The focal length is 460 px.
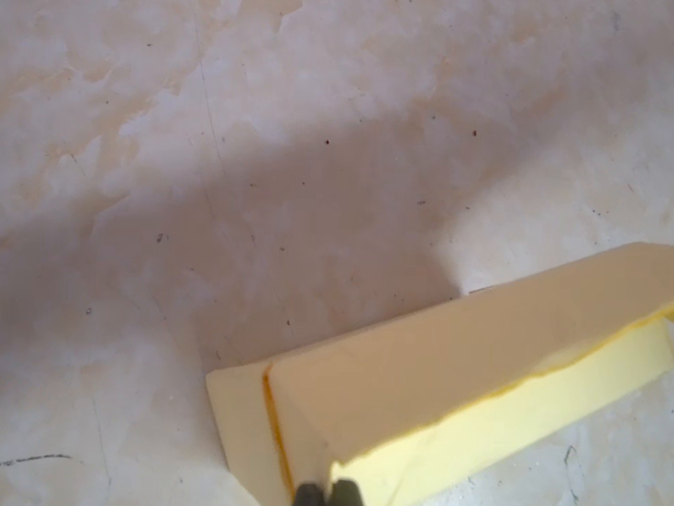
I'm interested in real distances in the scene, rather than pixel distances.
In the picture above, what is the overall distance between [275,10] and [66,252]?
170mm

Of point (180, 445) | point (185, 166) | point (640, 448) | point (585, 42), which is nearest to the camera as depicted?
point (180, 445)

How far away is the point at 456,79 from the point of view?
31.6cm

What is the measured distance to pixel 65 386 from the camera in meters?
0.184

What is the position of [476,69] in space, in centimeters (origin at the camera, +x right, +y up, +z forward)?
(9.7, 12.0, 32.7)

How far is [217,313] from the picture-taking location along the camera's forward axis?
0.705ft

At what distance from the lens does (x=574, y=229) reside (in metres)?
0.330

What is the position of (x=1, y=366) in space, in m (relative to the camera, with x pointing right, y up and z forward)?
(-0.129, -0.041, 0.176)

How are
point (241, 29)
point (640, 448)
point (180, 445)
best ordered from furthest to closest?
point (640, 448)
point (241, 29)
point (180, 445)

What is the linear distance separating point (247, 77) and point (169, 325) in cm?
13.0

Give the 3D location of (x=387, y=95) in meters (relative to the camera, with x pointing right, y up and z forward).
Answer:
(0.031, 0.091, 0.287)

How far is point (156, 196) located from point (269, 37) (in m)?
0.111

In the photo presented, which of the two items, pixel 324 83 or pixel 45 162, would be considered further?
pixel 324 83

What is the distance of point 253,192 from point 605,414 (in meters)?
0.253

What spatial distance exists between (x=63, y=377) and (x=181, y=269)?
0.062 meters

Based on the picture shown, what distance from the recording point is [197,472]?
0.196 meters

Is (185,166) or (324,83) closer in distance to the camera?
(185,166)

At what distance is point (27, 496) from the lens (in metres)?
0.171

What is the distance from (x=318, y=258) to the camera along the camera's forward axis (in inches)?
9.56

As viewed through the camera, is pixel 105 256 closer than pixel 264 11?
Yes

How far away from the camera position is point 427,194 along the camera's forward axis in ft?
0.928

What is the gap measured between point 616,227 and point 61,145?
0.359m

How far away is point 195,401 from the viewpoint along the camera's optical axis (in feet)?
0.664
